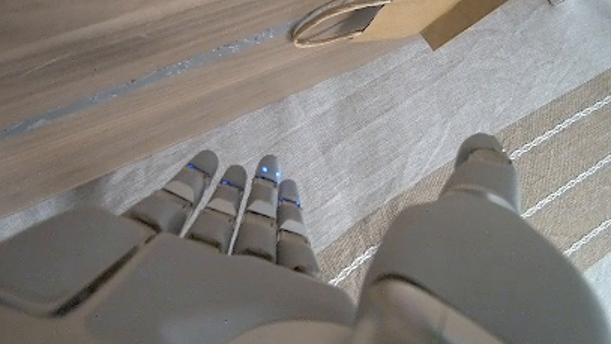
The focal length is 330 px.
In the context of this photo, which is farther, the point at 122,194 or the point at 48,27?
the point at 122,194

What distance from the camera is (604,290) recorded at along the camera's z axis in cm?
69.5

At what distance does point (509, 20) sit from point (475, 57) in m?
0.13

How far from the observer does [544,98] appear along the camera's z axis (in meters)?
0.71

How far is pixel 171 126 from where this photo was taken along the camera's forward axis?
0.41 meters

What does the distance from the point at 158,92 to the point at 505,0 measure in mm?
350

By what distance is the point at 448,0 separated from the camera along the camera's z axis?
35.4 centimetres

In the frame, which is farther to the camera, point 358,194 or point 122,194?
point 358,194

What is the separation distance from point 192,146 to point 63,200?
18.7 cm

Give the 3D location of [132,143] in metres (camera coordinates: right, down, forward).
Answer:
(-0.209, -0.032, 0.405)

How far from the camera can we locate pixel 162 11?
0.20 metres

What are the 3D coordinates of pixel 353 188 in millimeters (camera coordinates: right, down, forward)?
(83, 27, 583)

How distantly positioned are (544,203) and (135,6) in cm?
77.8

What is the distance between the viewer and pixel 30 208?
454 mm

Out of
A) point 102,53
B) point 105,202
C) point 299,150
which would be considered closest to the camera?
point 102,53

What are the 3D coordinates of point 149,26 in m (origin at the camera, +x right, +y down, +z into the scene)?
(-0.095, -0.082, 0.204)

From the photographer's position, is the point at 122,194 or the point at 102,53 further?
the point at 122,194

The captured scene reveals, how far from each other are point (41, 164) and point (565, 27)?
993 millimetres

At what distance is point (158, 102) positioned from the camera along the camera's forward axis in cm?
32.6

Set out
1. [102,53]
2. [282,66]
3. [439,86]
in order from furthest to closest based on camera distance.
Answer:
[439,86] > [282,66] > [102,53]

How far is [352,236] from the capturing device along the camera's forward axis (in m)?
0.57

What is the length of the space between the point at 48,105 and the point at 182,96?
0.395ft

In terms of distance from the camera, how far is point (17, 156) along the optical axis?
288 millimetres
